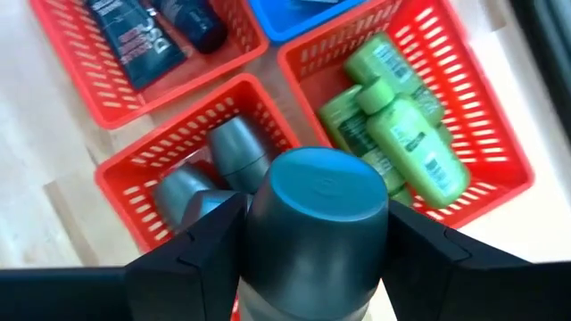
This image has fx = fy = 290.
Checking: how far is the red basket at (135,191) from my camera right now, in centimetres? I'd estimate 18.8 centimetres.
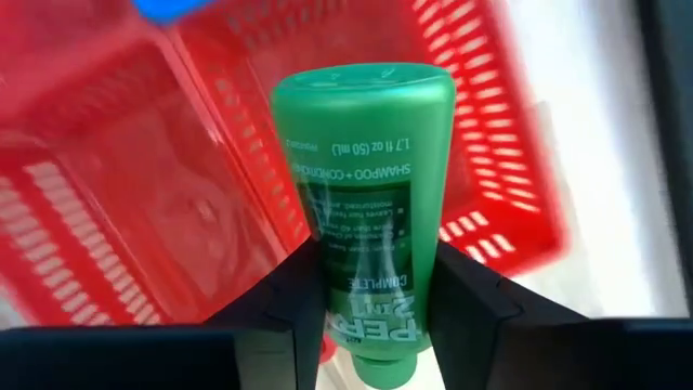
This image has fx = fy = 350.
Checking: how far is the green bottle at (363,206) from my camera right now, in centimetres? I'd estimate 6.8 centimetres.
